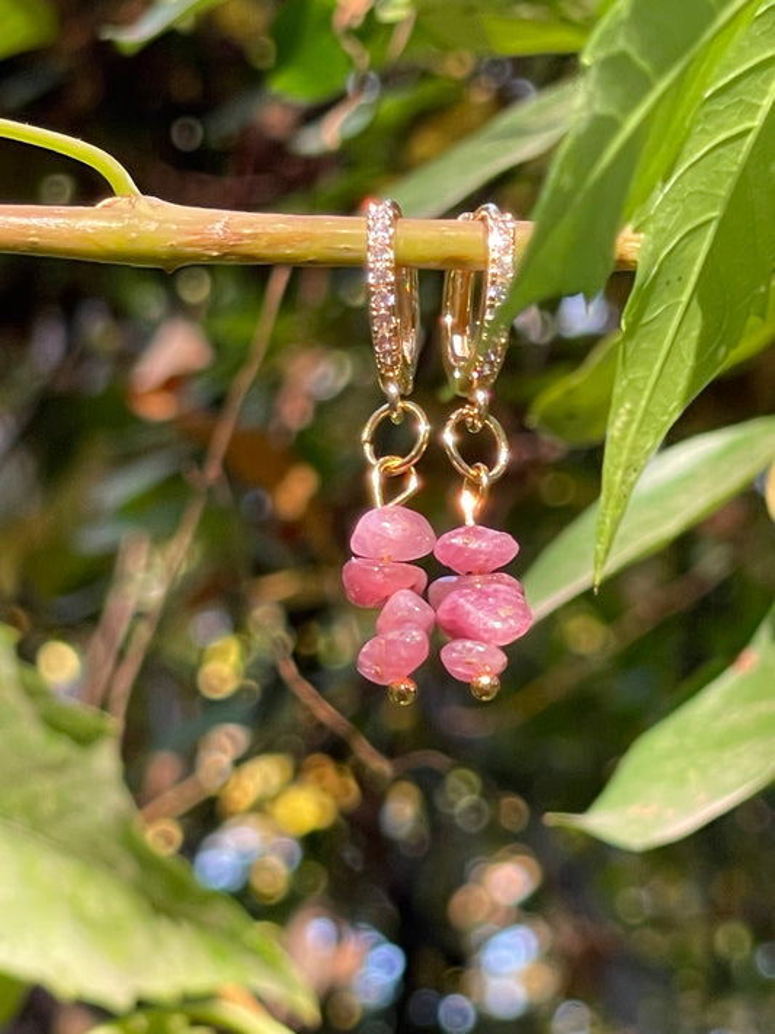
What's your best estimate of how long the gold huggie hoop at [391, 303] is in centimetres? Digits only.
1.4
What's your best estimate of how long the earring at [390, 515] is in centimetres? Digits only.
3.6
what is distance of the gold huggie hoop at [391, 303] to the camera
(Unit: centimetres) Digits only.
13.8
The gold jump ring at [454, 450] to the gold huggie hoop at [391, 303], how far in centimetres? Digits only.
1.4
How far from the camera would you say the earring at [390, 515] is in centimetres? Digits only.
14.8
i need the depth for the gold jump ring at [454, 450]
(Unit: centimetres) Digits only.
14.8
